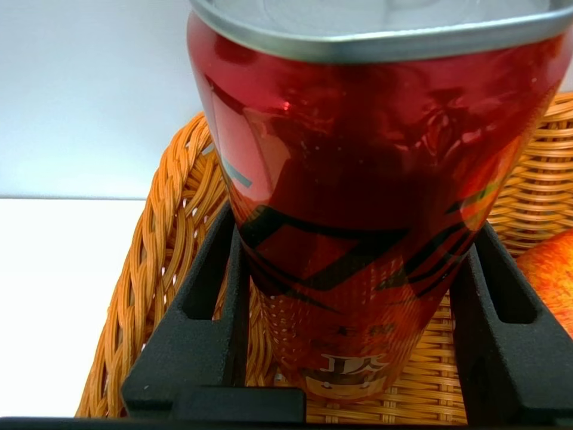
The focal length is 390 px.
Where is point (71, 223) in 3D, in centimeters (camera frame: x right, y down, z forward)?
(-14.3, 0.6, 26.7)

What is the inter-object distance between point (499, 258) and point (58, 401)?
224mm

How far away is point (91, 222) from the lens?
0.265 meters

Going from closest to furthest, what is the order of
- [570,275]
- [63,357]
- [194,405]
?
[194,405], [570,275], [63,357]

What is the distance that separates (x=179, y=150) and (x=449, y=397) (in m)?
0.157

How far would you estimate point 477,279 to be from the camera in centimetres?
9.2

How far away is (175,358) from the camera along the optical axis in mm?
78

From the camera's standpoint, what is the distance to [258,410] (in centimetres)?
6.5

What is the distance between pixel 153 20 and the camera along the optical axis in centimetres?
14.2

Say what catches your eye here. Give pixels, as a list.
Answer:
- upright red drink can (379,179)

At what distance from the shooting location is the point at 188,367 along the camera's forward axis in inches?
3.00

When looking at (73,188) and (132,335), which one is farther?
(73,188)

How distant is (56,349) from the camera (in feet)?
0.734

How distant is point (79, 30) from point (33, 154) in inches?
4.30

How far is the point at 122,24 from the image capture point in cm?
14.5

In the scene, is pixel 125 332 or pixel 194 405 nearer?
pixel 194 405

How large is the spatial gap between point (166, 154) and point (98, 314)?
12.9 centimetres

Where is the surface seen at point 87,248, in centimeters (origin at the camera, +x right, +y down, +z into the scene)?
(-12.7, 2.1, 25.5)
